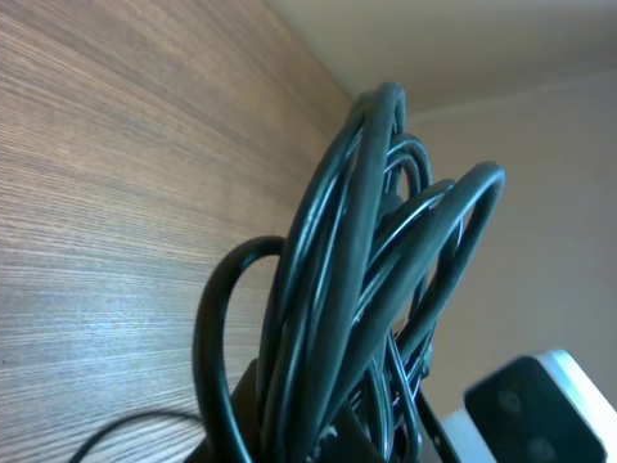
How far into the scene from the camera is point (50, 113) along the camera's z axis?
0.292 meters

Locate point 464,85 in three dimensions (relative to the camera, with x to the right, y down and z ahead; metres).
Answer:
(0.322, -0.302, 0.873)

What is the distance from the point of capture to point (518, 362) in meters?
0.169

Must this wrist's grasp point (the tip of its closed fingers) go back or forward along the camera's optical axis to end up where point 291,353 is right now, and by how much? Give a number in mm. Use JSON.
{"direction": "back", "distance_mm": 17}

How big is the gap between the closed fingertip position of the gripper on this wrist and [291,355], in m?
0.020

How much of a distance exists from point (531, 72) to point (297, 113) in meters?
0.508

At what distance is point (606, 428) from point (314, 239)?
0.137 m

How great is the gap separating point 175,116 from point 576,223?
2.525ft

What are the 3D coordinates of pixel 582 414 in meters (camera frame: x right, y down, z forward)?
(0.097, 0.065, 0.150)

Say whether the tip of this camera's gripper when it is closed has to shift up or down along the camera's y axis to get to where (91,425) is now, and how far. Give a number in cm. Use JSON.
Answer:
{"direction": "down", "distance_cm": 10.9}

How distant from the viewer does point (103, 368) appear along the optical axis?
1.020 feet

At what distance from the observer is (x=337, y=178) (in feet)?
0.298

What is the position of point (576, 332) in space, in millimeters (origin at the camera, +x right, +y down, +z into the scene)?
(497, 188, 789)

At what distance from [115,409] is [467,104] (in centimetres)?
90.2

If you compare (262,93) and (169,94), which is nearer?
(169,94)

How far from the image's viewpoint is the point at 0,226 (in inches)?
10.04

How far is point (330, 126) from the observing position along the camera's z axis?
2.537 feet

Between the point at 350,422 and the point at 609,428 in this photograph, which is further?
the point at 609,428

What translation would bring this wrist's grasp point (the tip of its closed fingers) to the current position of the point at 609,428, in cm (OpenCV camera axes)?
(11.0, 3.5, 5.3)

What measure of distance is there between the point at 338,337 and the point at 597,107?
0.965m

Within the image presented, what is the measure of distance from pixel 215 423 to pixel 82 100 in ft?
1.075

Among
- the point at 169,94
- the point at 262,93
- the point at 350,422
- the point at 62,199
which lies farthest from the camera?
the point at 262,93

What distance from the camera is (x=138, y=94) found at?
1.206 ft

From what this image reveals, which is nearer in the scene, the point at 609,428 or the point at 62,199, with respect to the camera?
the point at 609,428

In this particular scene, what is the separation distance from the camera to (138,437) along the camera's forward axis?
334 mm

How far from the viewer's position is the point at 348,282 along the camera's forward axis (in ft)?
0.267

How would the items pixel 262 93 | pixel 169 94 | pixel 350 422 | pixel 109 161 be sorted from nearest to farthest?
pixel 350 422, pixel 109 161, pixel 169 94, pixel 262 93
